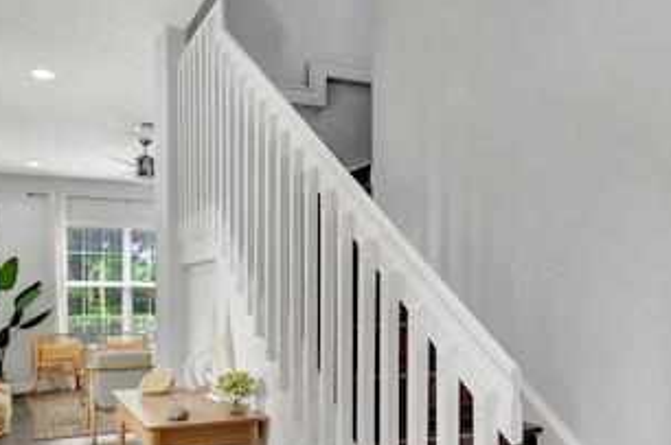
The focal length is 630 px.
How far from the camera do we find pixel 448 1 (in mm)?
3028

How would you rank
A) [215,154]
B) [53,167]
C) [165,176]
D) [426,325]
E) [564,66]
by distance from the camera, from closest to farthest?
[426,325] → [564,66] → [215,154] → [165,176] → [53,167]

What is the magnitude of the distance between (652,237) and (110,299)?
7.35 meters

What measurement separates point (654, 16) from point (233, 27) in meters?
2.60

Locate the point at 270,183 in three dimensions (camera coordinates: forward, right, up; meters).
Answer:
(2.39, -0.25, 0.14)

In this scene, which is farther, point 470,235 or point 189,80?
point 189,80

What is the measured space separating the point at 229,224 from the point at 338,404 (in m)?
1.19

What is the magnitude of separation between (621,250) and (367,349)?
3.12 feet

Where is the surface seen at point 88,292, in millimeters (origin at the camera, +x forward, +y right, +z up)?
(8005, -3248, -928)

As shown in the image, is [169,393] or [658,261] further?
[169,393]

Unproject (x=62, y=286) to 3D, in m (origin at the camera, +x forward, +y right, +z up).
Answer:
(7.69, -3.46, -0.81)

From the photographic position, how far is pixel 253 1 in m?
4.14

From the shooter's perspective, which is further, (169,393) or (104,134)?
(104,134)

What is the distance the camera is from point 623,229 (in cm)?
213

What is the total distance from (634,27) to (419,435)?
1.51 m

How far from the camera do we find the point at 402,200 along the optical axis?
126 inches

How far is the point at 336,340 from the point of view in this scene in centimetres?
193

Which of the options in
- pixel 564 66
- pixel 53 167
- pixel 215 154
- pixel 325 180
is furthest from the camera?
pixel 53 167

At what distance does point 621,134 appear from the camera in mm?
2181

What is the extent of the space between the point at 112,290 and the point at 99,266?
360mm

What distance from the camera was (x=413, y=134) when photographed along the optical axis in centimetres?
317

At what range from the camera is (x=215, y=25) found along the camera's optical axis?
10.1ft

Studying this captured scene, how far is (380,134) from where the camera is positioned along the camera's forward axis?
3.43 m
